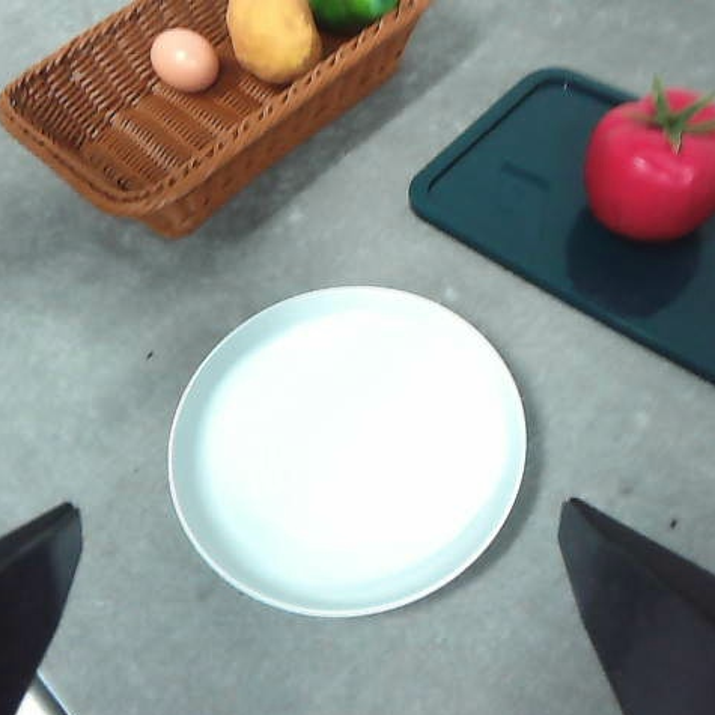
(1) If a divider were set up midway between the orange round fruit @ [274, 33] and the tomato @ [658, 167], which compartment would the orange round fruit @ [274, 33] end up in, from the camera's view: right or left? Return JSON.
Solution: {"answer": "left"}
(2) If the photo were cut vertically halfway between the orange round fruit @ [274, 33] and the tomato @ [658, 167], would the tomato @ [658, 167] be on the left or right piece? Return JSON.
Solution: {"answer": "right"}
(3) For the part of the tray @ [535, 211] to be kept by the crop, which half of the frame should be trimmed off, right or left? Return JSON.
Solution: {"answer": "left"}
